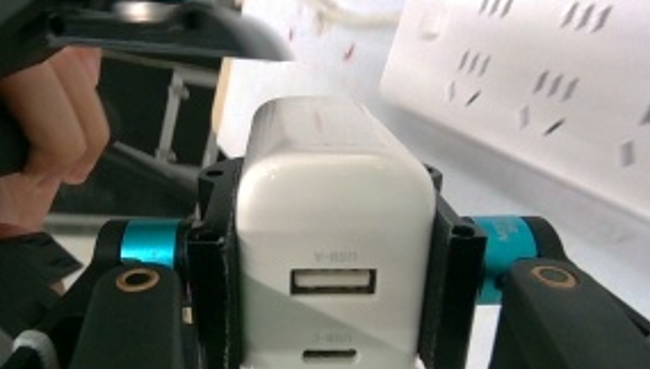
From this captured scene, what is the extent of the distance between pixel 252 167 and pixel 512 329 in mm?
47

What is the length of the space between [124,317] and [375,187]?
4.3 centimetres

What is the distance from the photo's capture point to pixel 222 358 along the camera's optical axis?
0.085 metres

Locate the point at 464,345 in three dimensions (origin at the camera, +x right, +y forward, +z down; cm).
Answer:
(2.4, 8.9, 2.8)

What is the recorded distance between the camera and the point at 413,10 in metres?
0.263

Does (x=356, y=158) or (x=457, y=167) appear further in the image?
(x=457, y=167)

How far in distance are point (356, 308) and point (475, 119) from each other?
0.159m

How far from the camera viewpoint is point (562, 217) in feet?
0.721

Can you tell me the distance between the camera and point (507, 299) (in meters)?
0.078

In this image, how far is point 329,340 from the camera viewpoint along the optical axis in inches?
3.51

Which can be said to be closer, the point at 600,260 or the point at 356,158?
the point at 356,158

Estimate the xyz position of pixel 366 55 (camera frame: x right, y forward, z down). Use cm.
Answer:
(2.7, 34.3, -8.7)

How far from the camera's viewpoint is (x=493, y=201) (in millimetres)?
248

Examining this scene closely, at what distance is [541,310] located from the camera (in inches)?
2.72

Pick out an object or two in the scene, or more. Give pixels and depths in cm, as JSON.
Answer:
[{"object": "white USB charger", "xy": [331, 210], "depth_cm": 8.1}, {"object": "power strip", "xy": [585, 64], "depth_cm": 18.8}]

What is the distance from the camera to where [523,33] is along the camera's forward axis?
210 mm

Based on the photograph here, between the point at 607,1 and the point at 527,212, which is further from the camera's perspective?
the point at 527,212

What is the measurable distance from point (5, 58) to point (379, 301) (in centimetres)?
9.8
